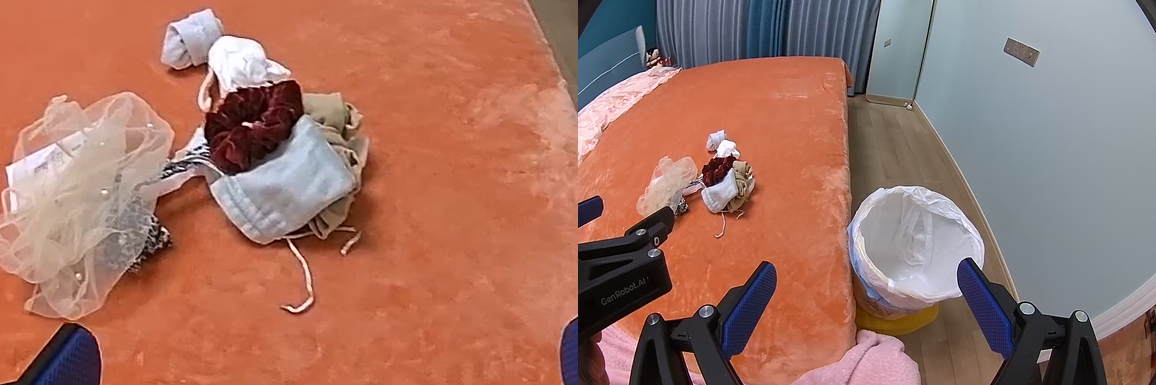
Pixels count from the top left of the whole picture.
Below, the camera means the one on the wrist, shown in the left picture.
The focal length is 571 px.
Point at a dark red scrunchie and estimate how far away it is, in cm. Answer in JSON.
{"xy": [253, 125], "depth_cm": 42.1}
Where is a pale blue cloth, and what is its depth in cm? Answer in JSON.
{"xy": [293, 194], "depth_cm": 39.4}
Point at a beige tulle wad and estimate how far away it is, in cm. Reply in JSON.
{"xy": [80, 194], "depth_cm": 39.9}
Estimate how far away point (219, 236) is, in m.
0.431
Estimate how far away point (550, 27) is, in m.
1.343
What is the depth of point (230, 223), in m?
0.438
